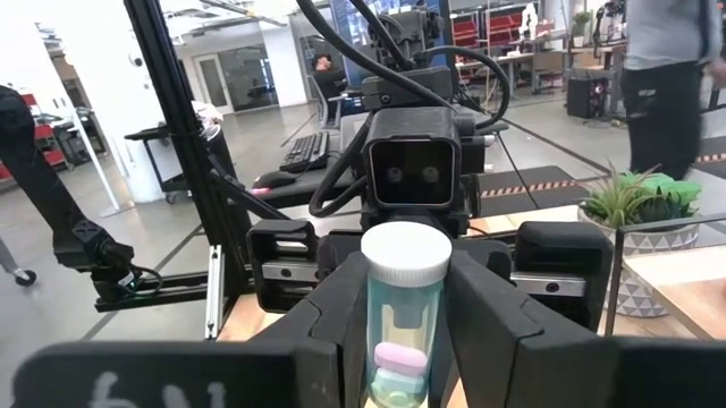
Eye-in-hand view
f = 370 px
Please tell me the depth of the surface at 190,54 as seen from the camera. [m]
approximately 4.63 m
From where this photo was taken, how far away is the surface at 132,54? [m]
approximately 3.54 m
Find the depth of the surface at 168,265. [m]
approximately 2.63 m
Find the depth of the surface at 280,45. [m]
approximately 4.74 m
So how far away from us is the surface at 457,255 in this picture? [m]
approximately 0.10 m
how far the surface at 516,334 from the surface at 457,255
[m]
approximately 0.04 m
what's the real distance the surface at 168,265 to the surface at 387,121
[m]
approximately 2.87 m
